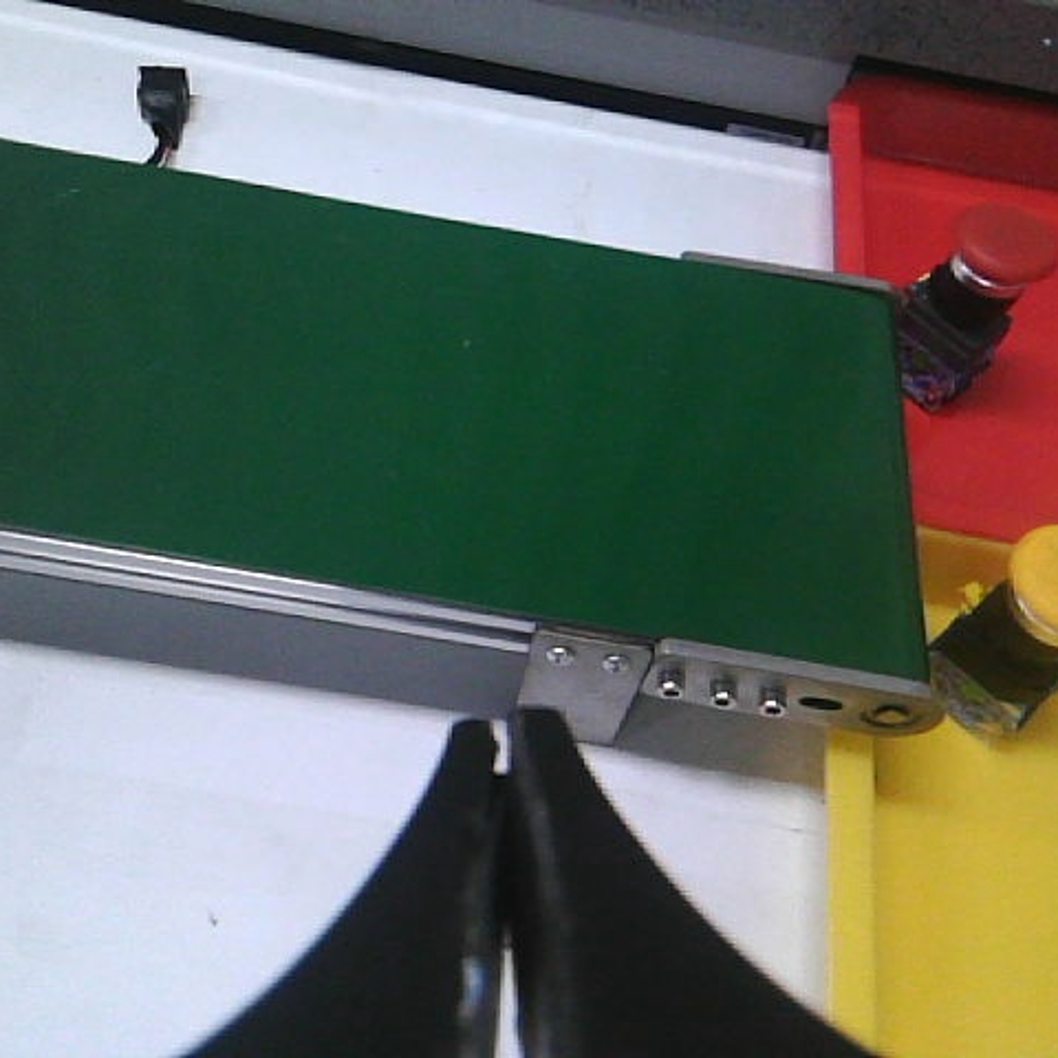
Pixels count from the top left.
The red button at column 1008, row 243 wider than 90 mm? Answer yes or no. No.
left or right: which way should the red button at column 1008, row 243 move to be centred horizontally in the shot? left
